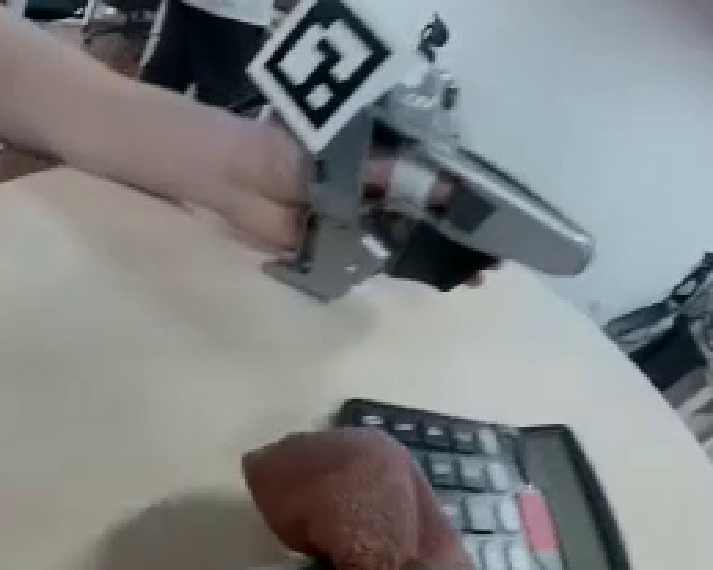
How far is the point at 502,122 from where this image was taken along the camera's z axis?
2.865m

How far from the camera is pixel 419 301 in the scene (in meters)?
0.344

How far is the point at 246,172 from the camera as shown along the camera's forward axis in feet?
0.728

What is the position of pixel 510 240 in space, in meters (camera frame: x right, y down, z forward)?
(0.072, -0.022, 0.191)

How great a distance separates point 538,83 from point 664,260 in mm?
1494

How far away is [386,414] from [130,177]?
20.9cm

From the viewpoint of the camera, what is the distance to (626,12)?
227.4cm

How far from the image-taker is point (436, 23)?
245.6 centimetres

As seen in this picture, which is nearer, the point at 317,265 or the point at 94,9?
the point at 317,265

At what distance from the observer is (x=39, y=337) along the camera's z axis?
15.5cm

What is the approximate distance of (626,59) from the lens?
2355 millimetres

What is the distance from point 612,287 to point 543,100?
4.605 feet

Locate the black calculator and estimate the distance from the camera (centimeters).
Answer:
(502, 483), 18.2 centimeters

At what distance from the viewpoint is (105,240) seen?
21.4 centimetres

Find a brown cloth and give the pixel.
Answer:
(345, 516)

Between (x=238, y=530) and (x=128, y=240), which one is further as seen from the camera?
(x=128, y=240)

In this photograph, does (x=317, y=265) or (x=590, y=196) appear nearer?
(x=317, y=265)

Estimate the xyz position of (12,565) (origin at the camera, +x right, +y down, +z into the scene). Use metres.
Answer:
(-0.111, 0.083, 0.090)

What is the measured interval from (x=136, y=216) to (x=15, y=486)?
0.561 feet
